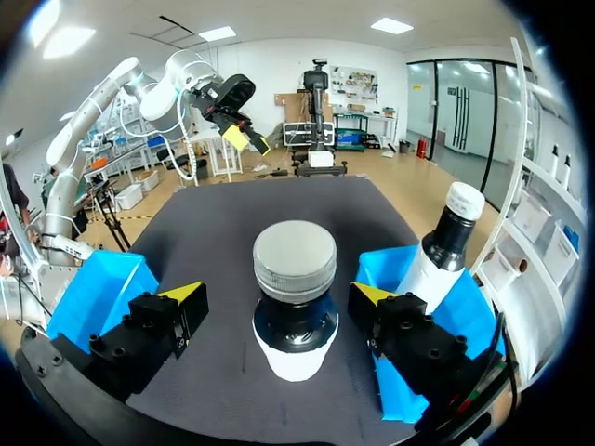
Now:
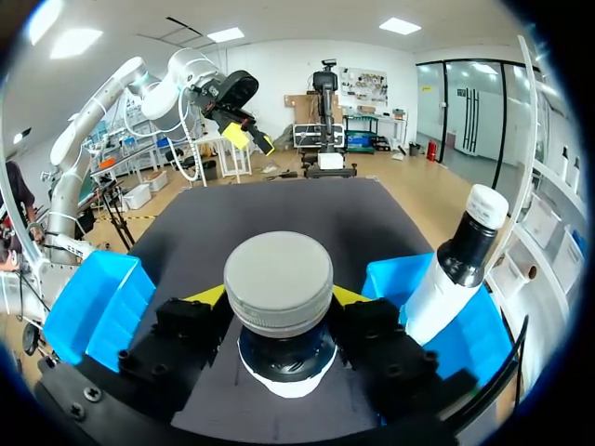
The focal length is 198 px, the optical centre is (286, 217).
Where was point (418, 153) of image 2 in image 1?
[408, 151]
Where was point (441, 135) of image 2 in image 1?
[431, 132]
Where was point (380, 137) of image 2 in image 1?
[370, 134]
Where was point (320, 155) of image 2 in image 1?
[310, 153]
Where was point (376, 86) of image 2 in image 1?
[367, 85]
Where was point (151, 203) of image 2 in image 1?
[143, 202]
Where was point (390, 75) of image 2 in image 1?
[380, 74]
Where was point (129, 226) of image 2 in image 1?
[123, 226]
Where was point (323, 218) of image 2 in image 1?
[317, 215]
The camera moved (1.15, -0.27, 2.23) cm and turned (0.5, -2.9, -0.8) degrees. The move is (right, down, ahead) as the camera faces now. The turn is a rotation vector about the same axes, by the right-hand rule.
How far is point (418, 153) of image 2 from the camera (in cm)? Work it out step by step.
Match in image 1: (408, 151)
Lens distortion: too large to triangulate
Depth ≈ 339.6 cm
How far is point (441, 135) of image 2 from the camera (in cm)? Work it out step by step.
Match in image 1: (431, 132)
Lens distortion: too large to triangulate
Depth ≈ 281.4 cm
